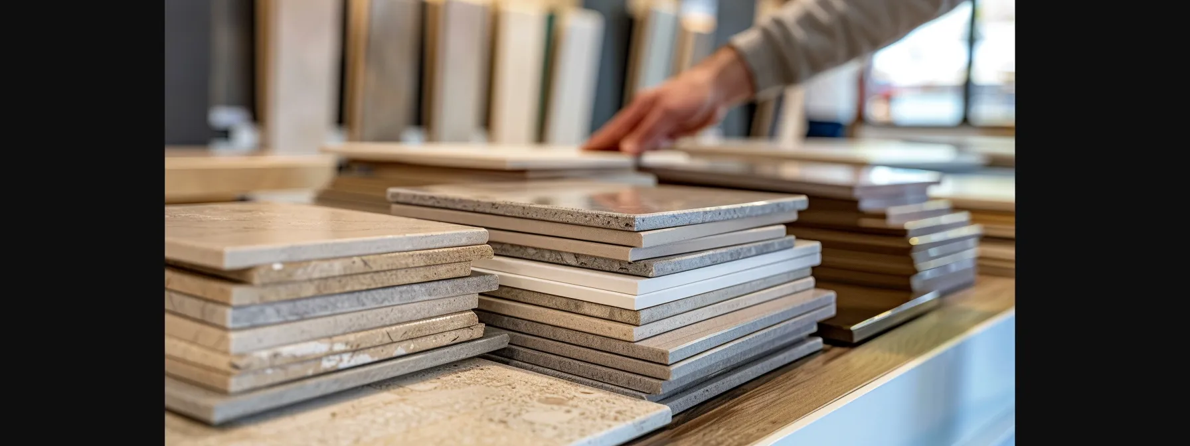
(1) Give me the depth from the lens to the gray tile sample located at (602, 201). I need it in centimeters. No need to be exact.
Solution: Approximately 76cm.
